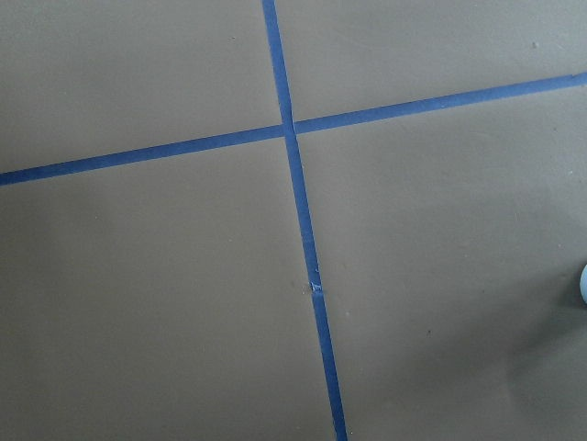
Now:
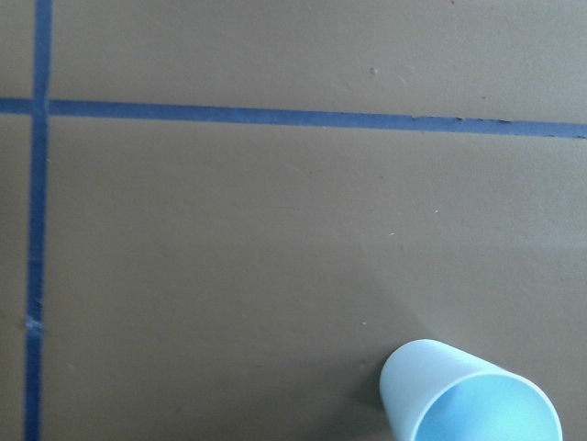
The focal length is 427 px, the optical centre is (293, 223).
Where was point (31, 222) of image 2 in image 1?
[300, 215]
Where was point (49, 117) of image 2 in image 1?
[297, 135]
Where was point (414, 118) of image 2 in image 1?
[574, 75]
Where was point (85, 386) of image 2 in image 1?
[359, 326]
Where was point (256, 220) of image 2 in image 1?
[462, 182]
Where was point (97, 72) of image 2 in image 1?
[325, 94]
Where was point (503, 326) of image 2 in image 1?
out of view
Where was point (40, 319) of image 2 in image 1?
[320, 283]
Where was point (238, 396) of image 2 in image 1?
[471, 316]
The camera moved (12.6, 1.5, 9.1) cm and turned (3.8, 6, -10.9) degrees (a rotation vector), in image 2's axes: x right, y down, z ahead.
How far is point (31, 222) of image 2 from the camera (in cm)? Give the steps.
In image 1: (300, 215)
Lens distortion: small
Corrected for the turn = (300, 215) rotated by (-3.8, -6, 10.9) degrees = (254, 240)
Parallax in x = 254 - 31 = 223 px
Pixels from centre = 254 - 293 = -39 px
Depth = (focal length * move right - pixels from centre * move ahead) / parallax = (427 * 12.6 - (-39) * 9.1) / 223 = (5380.2 - (-354.9)) / 223 = 5735.1 / 223 = 25.7 cm
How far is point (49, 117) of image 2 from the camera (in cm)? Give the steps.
In image 1: (297, 135)
Lens distortion: small
Corrected for the turn = (297, 135) rotated by (-3.8, -6, 10.9) degrees = (266, 162)
Parallax in x = 266 - 49 = 217 px
Pixels from centre = 266 - 293 = -27 px
Depth = (focal length * move right - pixels from centre * move ahead) / parallax = (427 * 12.6 - (-27) * 9.1) / 217 = (5380.2 - (-245.7)) / 217 = 5625.9 / 217 = 25.9 cm
